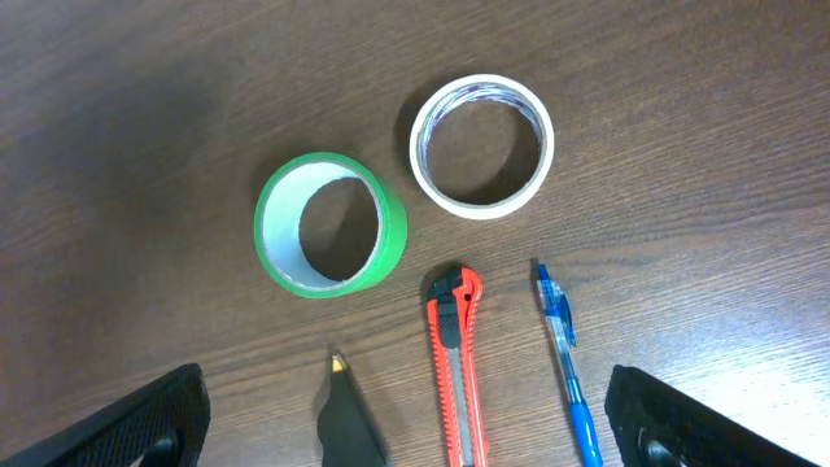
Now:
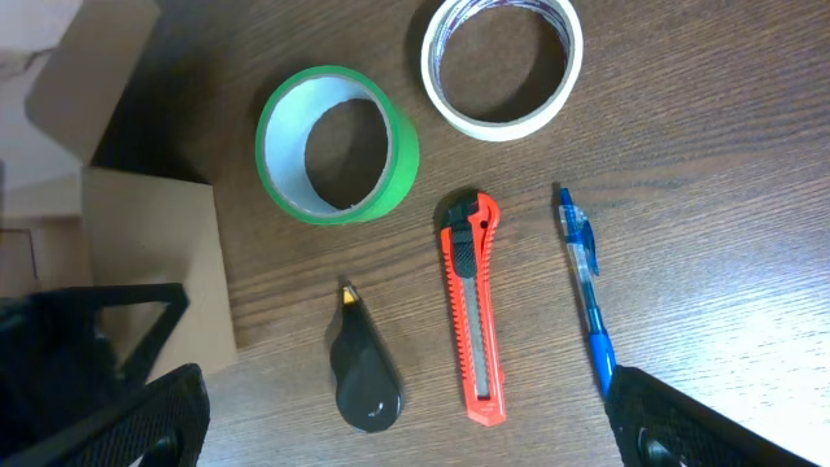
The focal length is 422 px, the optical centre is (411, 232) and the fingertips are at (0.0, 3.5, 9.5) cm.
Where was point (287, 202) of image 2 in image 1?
[282, 276]
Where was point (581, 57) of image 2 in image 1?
[553, 147]
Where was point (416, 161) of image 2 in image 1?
[405, 236]
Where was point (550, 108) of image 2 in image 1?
[527, 192]
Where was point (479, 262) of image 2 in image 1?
[463, 333]
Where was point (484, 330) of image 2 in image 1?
[468, 399]
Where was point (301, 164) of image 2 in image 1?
[296, 239]
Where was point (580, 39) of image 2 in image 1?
[551, 132]
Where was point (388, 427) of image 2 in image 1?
out of view
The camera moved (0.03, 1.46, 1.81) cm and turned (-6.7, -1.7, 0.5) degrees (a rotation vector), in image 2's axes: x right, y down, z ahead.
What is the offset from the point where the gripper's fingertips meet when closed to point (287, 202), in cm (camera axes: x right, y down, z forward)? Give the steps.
In image 1: (282, 276)
Lens distortion: small
Corrected for the turn = (282, 276) rotated by (6.7, 1.7, -0.5) degrees = (296, 227)
Shift in y = 227 - 202 = 25 px
Pixels from centre = 227 - 232 = -5 px
Depth = (focal length × move down - pixels from centre × move ahead) / shift = (422 × 1.46 - (-5) × 1.81) / 25 = (616.12 - (-9.05)) / 25 = 625.17 / 25 = 25.0 cm
Right of the camera = (x - centre x) × depth / focal length = (287 - 411) × 25.0 / 422 = -7.3 cm
Down from the camera = (y - centre y) × depth / focal length = (202 - 232) × 25.0 / 422 = -1.8 cm
Offset = (right, down, depth) - fingertips = (-7.3, -1.8, 25.0) - (0.0, 3.5, 9.5) = (-7.3, -5.3, 15.5) cm
Between the fingers? no
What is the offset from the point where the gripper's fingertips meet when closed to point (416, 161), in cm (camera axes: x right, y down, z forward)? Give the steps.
In image 1: (405, 236)
Lens distortion: small
Corrected for the turn = (405, 236) rotated by (6.7, 1.7, -0.5) degrees = (417, 186)
Shift in y = 186 - 161 = 25 px
Pixels from centre = 186 - 232 = -46 px
Depth = (focal length × move down - pixels from centre × move ahead) / shift = (422 × 1.46 - (-46) × 1.81) / 25 = (616.12 - (-83.26)) / 25 = 699.38 / 25 = 28.0 cm
Right of the camera = (x - centre x) × depth / focal length = (416 - 411) × 28.0 / 422 = 0.3 cm
Down from the camera = (y - centre y) × depth / focal length = (161 - 232) × 28.0 / 422 = -4.7 cm
Offset = (right, down, depth) - fingertips = (0.3, -4.7, 28.0) - (0.0, 3.5, 9.5) = (0.3, -8.2, 18.5) cm
Between the fingers? no
